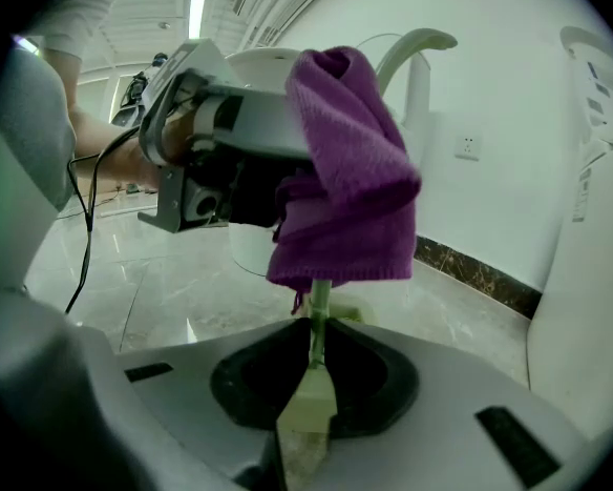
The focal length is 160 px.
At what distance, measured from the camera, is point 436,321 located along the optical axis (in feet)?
0.82

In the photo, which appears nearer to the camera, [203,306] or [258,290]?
[203,306]

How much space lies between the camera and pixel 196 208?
11.8cm

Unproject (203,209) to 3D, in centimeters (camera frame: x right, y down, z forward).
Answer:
(-9.0, -3.1, 12.3)

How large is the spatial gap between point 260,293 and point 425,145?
724mm

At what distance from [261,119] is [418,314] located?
38.8cm

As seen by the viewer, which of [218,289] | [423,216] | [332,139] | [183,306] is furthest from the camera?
[423,216]

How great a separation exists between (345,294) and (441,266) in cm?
43.4

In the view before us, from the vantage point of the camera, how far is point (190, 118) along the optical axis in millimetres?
86

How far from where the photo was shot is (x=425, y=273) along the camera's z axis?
1.459 ft

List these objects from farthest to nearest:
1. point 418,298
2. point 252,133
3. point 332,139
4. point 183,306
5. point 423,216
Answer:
point 423,216 > point 418,298 > point 183,306 > point 252,133 > point 332,139

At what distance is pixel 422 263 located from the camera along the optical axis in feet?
1.72

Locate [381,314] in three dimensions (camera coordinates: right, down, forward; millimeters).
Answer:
(142, 134, 269)

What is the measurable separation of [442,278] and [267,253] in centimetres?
55.9

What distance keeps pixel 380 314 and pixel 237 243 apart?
32.3 cm

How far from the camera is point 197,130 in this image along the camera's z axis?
0.09 meters

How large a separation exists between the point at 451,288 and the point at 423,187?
0.37 meters

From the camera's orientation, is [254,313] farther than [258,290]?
No

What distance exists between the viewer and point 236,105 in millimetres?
72

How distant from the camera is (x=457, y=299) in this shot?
318mm

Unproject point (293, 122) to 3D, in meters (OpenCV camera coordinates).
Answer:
(-0.008, -0.066, 0.072)

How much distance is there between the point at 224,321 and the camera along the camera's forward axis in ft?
0.68

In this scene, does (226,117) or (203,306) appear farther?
(203,306)
